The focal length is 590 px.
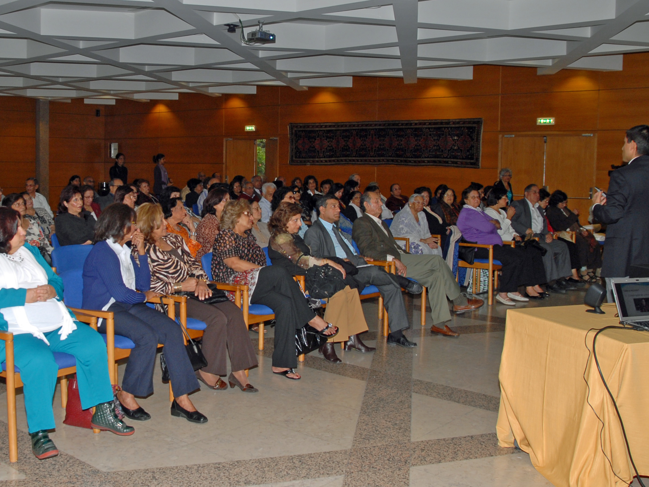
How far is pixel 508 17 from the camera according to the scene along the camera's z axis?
282 inches

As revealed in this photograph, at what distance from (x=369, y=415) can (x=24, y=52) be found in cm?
873

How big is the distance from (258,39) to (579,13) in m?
3.66

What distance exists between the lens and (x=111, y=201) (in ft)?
26.2

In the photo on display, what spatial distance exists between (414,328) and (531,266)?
1875 millimetres

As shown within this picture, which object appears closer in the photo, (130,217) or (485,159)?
(130,217)

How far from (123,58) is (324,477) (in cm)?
879

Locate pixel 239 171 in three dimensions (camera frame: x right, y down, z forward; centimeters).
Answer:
(-202, -173, 1418)

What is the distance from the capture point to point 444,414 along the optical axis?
3.37 metres

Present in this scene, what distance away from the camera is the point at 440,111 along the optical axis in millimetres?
11231

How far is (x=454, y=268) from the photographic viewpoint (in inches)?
257

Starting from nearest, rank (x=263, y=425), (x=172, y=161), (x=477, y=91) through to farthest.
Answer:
1. (x=263, y=425)
2. (x=477, y=91)
3. (x=172, y=161)

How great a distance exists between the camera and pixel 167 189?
5.11 meters

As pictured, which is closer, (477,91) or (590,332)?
(590,332)

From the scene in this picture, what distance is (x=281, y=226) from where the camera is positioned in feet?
14.6

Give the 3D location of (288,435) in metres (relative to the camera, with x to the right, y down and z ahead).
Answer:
(-0.19, 1.00, 3.08)

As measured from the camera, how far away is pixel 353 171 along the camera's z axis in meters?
12.5

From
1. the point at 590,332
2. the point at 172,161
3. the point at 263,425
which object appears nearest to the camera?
the point at 590,332

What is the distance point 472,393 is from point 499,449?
79cm

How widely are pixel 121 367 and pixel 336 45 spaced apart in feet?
19.3

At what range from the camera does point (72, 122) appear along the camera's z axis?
1653 cm

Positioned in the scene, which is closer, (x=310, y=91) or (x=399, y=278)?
(x=399, y=278)

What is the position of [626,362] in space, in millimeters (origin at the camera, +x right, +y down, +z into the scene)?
(1166, 458, 2272)
